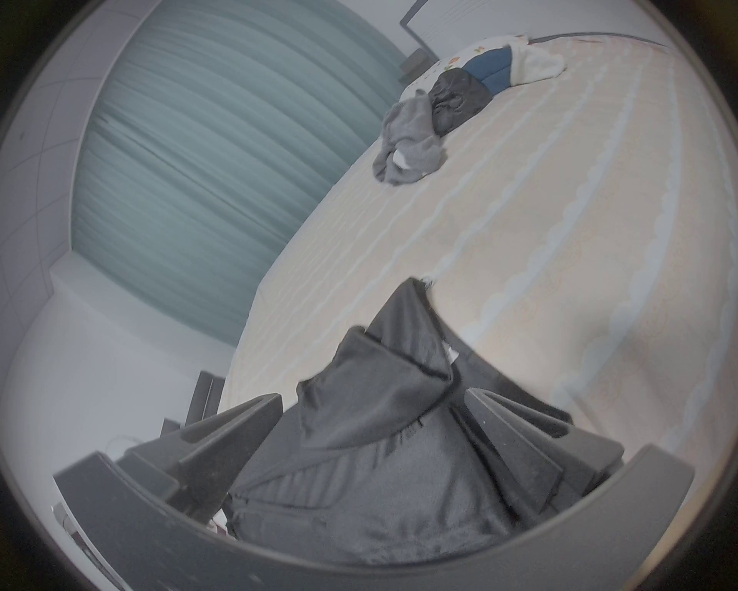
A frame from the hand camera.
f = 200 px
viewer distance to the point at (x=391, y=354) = 16.6 cm
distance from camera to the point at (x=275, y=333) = 50.5 cm
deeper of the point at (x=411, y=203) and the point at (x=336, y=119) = the point at (x=336, y=119)
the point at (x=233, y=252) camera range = 151.5 cm
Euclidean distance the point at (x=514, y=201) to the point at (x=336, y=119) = 150.0 cm
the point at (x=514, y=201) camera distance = 16.1 cm
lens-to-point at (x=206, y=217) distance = 127.6 cm
